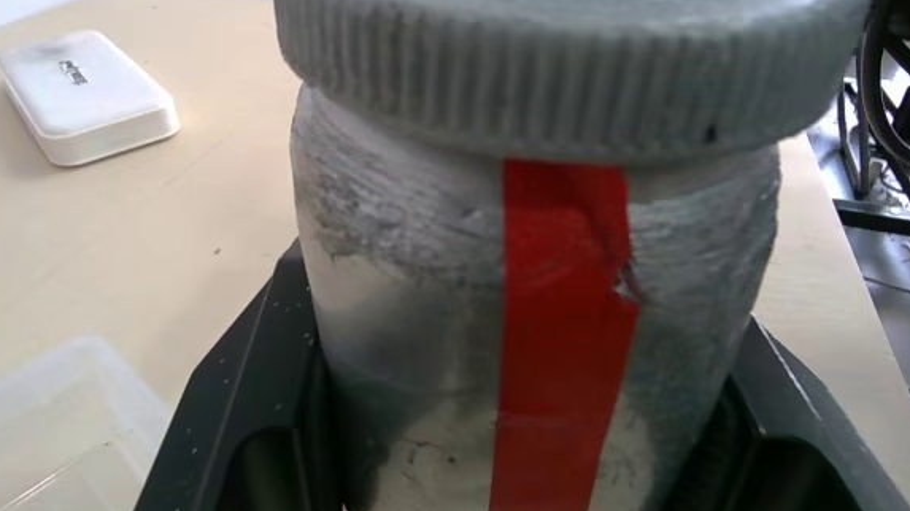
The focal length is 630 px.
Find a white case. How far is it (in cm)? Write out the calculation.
Position in the image: (91, 105)
Opposite edges: (21, 114), (149, 76)
Apparent size = √((149 - 21)² + (114 - 76)²) = 134 px
Physical size ≈ 8.4 cm
Depth = focal length · physical size / apparent size = 630 · 8.4 / 134 = 39.5 cm
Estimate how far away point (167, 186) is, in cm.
39.5
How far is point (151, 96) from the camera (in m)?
0.424
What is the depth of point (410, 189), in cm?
5.4
